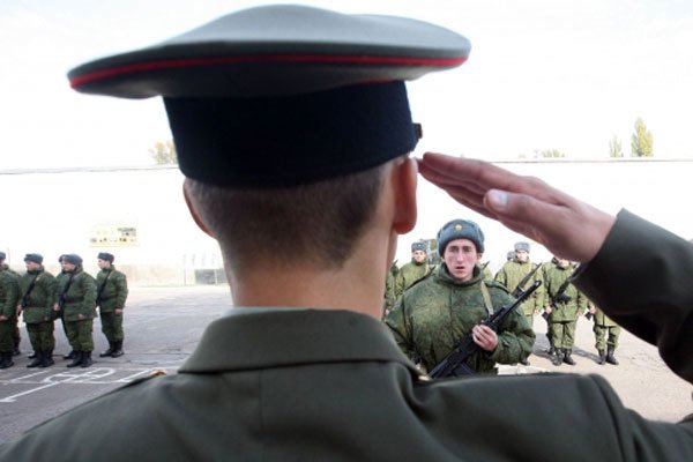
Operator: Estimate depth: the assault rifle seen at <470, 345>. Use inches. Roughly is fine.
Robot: It's about 138 inches away.
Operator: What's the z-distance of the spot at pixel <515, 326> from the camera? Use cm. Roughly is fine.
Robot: Maybe 369 centimeters.
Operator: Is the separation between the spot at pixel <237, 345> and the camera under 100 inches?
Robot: yes
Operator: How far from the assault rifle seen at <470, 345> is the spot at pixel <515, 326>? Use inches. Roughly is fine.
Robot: Approximately 12 inches.
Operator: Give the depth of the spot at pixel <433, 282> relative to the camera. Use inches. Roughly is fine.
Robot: Looks like 150 inches.
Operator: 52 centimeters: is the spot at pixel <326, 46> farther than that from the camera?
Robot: yes
